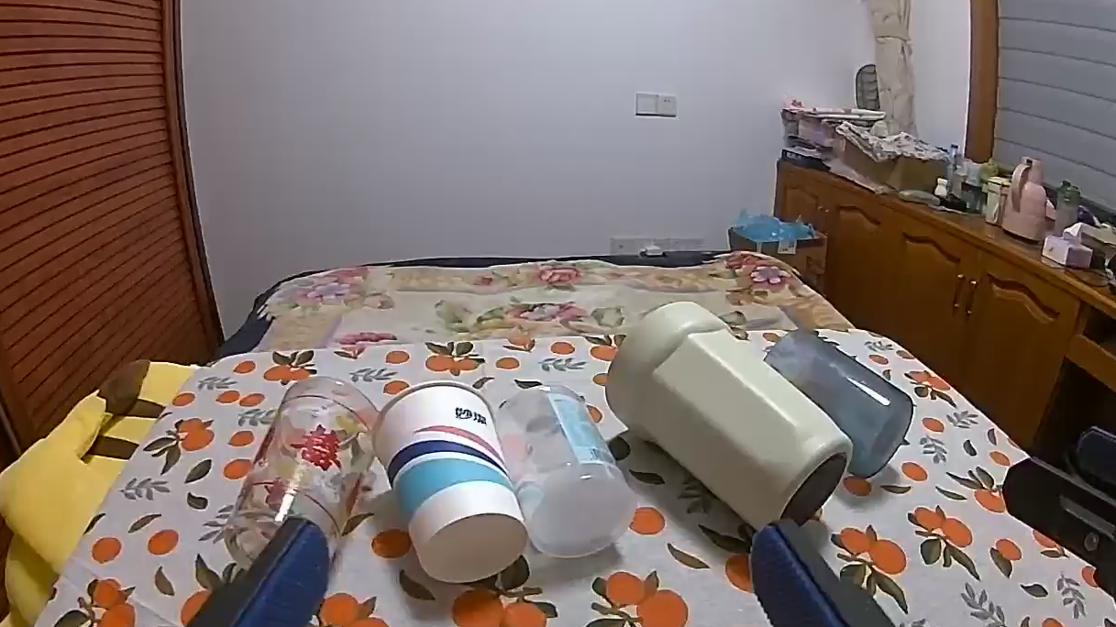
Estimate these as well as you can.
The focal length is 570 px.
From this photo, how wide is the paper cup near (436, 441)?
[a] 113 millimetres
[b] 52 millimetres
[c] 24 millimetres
b
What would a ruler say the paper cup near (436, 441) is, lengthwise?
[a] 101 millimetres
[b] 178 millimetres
a
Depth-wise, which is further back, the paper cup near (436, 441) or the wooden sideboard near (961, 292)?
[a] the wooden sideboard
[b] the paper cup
a
